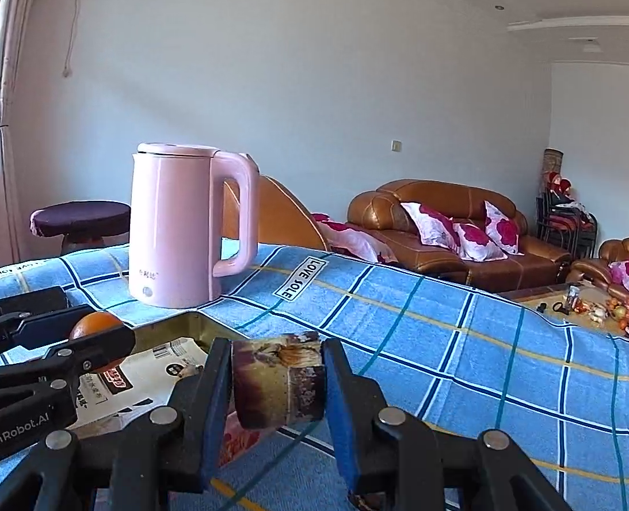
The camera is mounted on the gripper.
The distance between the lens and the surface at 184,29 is 1.89 m.
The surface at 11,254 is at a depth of 1.50 m.
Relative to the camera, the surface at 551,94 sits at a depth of 3.51 m.
